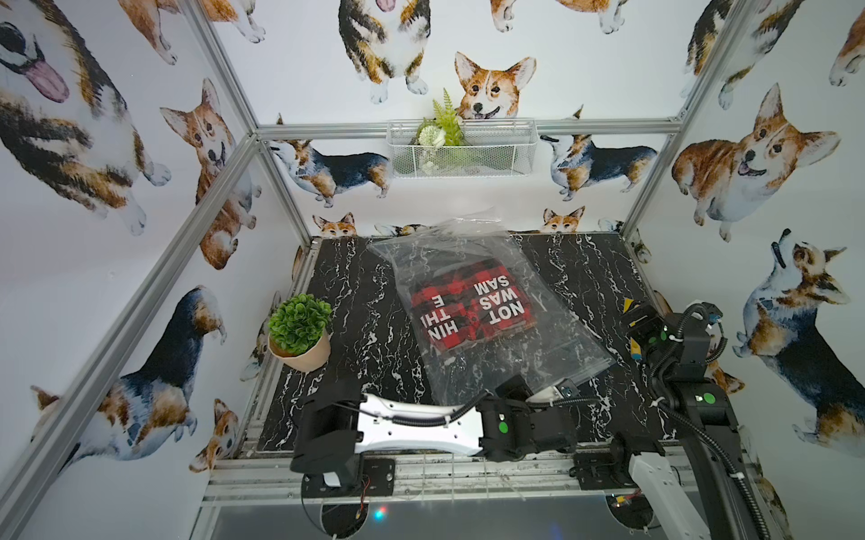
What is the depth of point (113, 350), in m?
0.509
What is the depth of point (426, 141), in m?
0.859
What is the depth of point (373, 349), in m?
0.961
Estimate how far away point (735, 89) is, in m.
0.805
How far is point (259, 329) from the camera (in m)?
0.962
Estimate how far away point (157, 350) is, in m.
0.615
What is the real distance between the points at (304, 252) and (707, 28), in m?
1.350
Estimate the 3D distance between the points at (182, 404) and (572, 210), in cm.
121.0
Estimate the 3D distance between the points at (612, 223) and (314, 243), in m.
1.122
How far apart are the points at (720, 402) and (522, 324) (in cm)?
50.5
